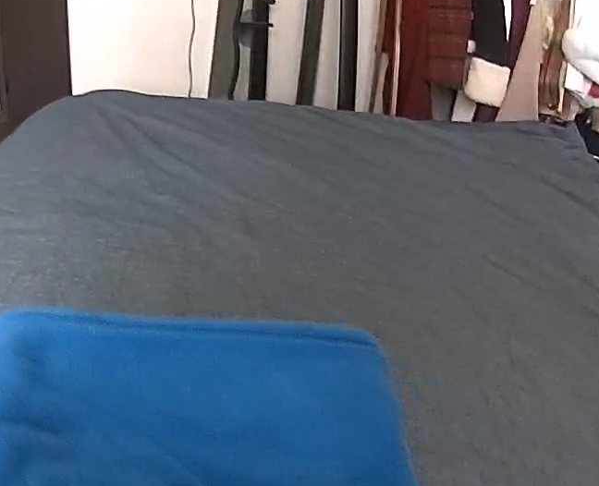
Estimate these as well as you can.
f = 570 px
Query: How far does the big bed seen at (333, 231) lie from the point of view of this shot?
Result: 81.4 cm.
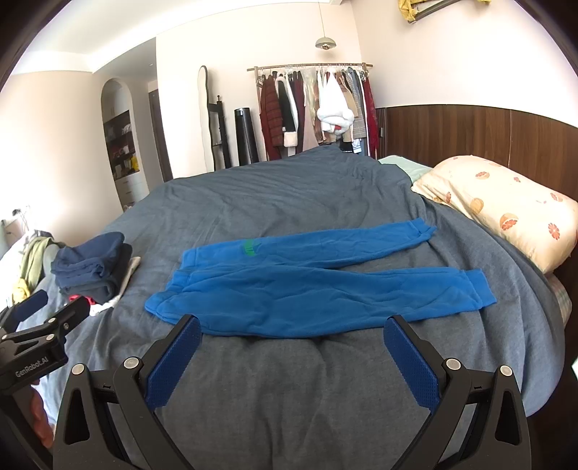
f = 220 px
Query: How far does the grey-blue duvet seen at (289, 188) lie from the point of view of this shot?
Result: 99.6 cm.
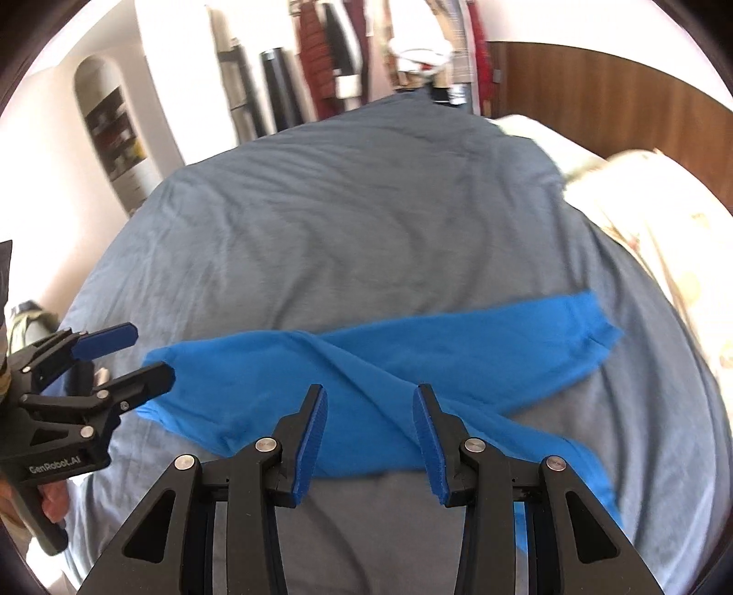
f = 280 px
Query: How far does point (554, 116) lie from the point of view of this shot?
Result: 72.9 cm.
